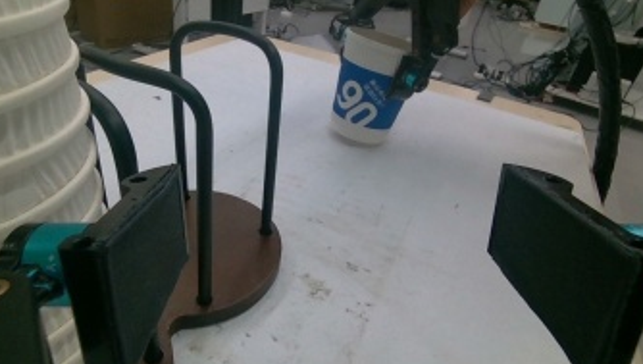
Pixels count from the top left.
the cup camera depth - 379 mm
